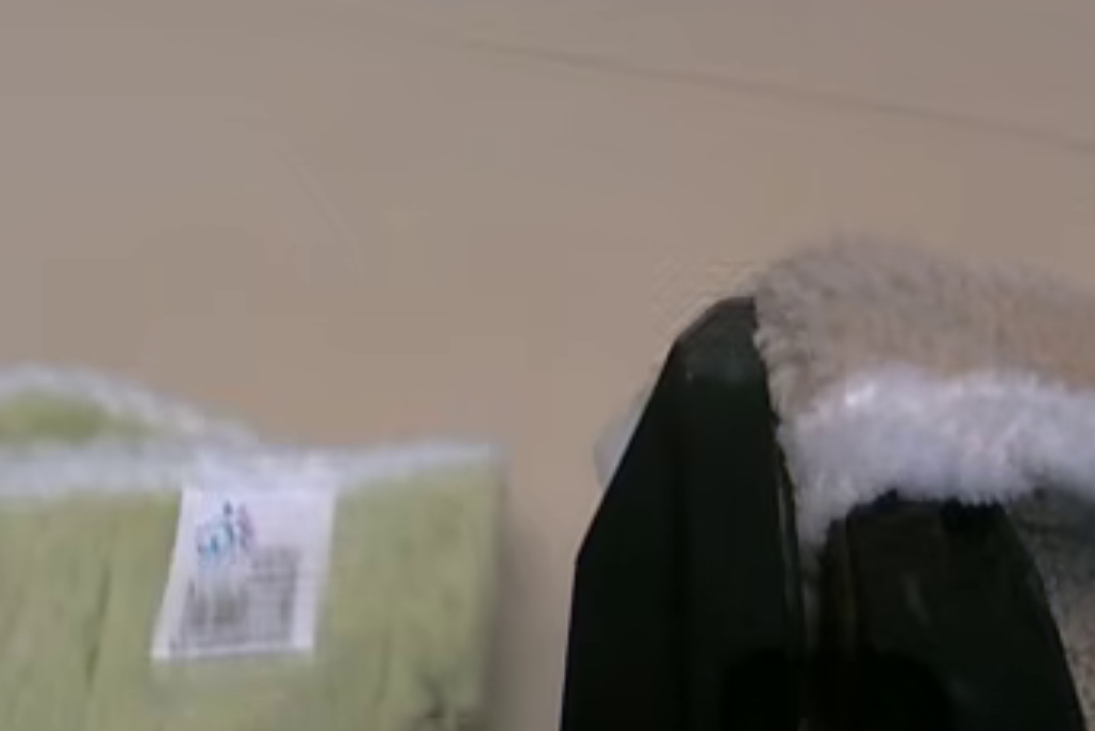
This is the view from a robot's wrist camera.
Prompt: Edge to edge, how wide is the white tag at x=253, y=544?
Response: around 0.9 inches

